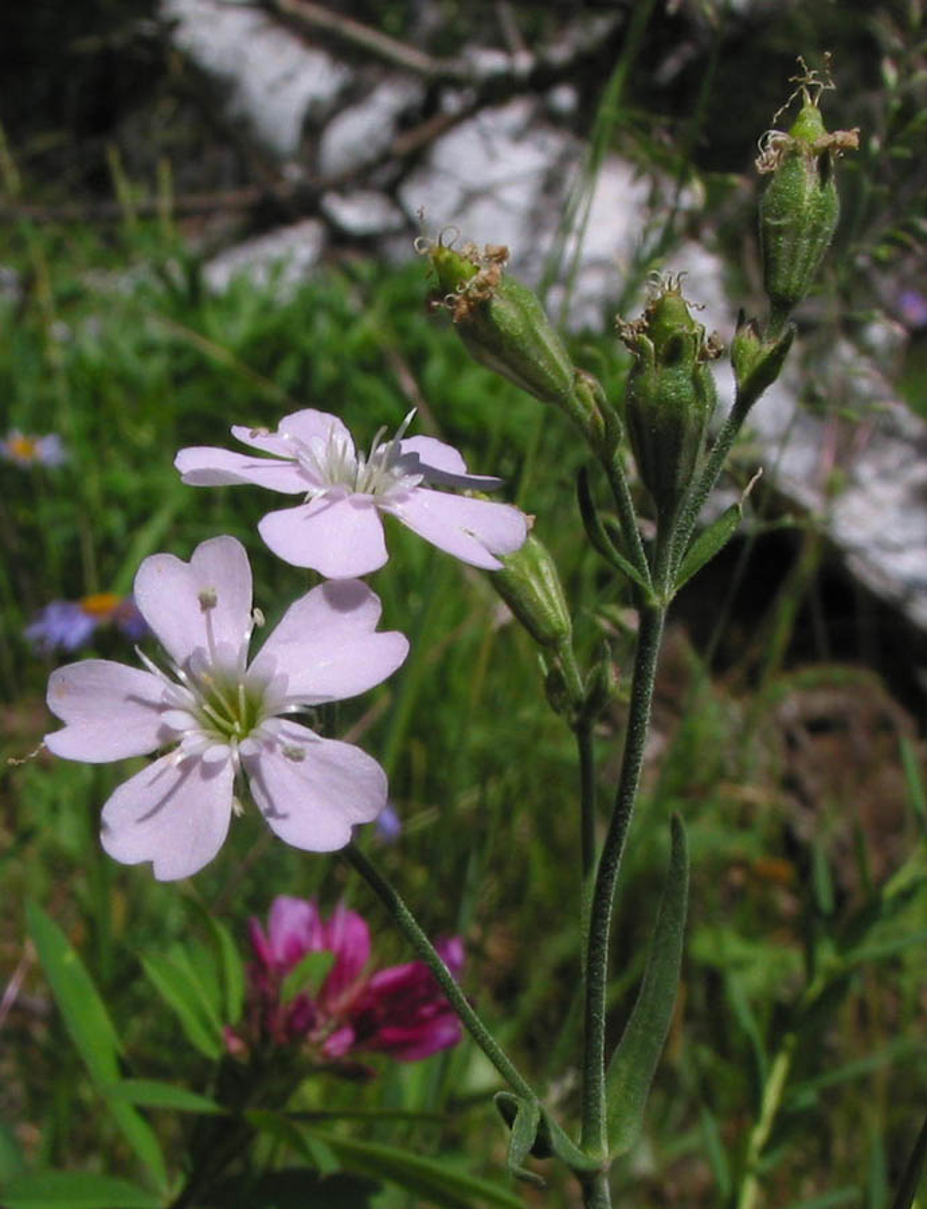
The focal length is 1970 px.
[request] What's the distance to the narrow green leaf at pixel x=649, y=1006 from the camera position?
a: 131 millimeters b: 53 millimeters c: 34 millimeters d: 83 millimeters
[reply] a
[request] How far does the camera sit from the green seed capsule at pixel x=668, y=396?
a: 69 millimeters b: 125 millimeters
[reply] b
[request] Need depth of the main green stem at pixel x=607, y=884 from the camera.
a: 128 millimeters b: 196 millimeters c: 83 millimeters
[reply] a
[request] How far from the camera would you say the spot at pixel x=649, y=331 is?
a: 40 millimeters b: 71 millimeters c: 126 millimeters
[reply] c
